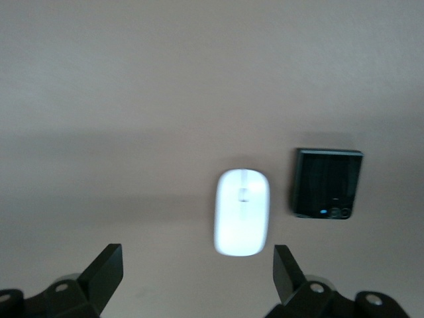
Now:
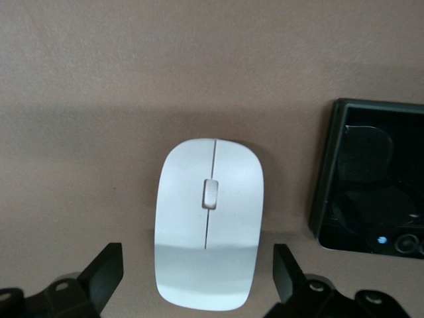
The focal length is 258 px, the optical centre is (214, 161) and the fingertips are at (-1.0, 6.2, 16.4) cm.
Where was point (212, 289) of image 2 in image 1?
[244, 244]
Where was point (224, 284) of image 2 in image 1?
[250, 241]
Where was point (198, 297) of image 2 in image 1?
[236, 249]
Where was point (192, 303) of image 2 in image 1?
[233, 252]
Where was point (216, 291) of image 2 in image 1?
[246, 245]
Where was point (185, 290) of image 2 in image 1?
[231, 244]
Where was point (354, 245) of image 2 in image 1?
[310, 215]
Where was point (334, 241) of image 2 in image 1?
[301, 213]
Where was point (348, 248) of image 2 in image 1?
[307, 216]
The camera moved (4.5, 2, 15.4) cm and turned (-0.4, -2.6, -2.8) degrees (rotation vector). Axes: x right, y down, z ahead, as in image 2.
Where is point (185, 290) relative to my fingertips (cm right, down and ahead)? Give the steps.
Same point in image 1: (231, 244)
Lens distortion: small
With the camera's turn undone = (231, 244) rotated by (0.4, 2.6, 2.8) degrees = (239, 243)
Parallax in x = 239 - 185 = 54 px
Pixels from centre = 239 - 214 = 25 px
Depth = (focal length * move right - pixels from centre * move ahead) / parallax = (258 * 4.5 - 25 * 15.4) / 54 = (1161 - 385) / 54 = 776 / 54 = 14.4 cm
Right of the camera = (x - centre x) * depth / focal length = (185 - 214) * 14.4 / 258 = -1.6 cm
Down from the camera = (y - centre y) * depth / focal length = (290 - 161) * 14.4 / 258 = 7.2 cm
From the fingertips = (right, down, depth) - fingertips = (-1.6, 7.2, 14.4) - (-1.0, 6.2, 16.4) = (-0.6, 1.0, -2.0) cm
Between the fingers? yes
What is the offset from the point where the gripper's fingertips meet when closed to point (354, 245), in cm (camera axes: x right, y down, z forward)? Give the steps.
Same point in image 1: (310, 215)
Lens distortion: small
With the camera's turn undone = (310, 215) rotated by (0.4, 2.6, 2.8) degrees = (321, 219)
Parallax in x = 321 - 354 = -33 px
Pixels from centre = 321 - 214 = 107 px
Depth = (focal length * move right - pixels from centre * move ahead) / parallax = (258 * 4.5 - 107 * 15.4) / (-33) = (1161 - 1647.8) / (-33) = -486.8 / (-33) = 14.8 cm
Right of the camera = (x - centre x) * depth / focal length = (354 - 214) * 14.8 / 258 = 8.0 cm
Down from the camera = (y - centre y) * depth / focal length = (245 - 161) * 14.8 / 258 = 4.8 cm
From the fingertips = (right, down, depth) - fingertips = (8.0, 4.8, 14.8) - (-1.0, 6.2, 16.4) = (9.0, -1.4, -1.6) cm
Between the fingers? no
